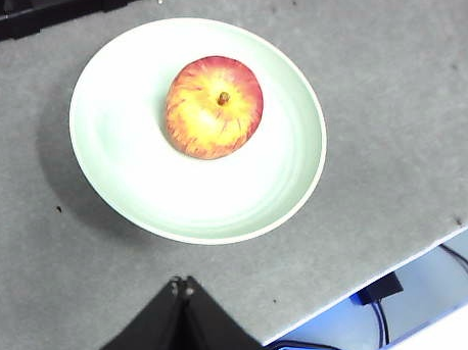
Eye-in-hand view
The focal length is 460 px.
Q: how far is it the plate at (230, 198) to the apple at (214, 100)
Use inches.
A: 3.0 inches
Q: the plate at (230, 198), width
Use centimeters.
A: 19.9 centimeters
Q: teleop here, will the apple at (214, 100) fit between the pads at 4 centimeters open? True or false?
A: false
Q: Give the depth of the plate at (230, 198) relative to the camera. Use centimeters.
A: 35.8 centimeters
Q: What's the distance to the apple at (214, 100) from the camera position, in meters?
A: 0.331 meters
